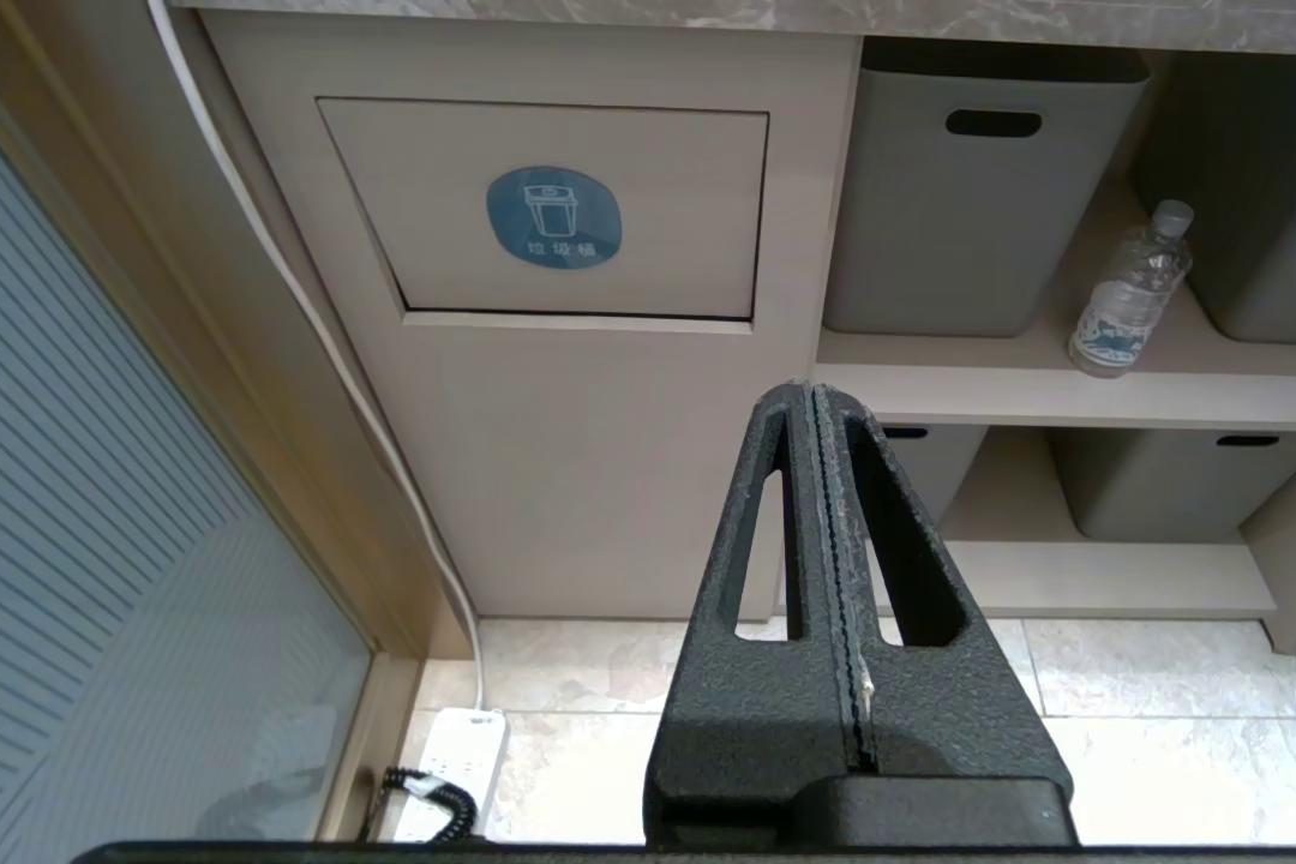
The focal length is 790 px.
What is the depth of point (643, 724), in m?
1.048
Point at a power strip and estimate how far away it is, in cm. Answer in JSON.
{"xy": [467, 739], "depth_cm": 99.9}
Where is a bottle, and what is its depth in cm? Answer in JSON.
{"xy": [1150, 265], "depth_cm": 74.6}
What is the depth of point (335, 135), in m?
0.547
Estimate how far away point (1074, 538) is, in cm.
120.6
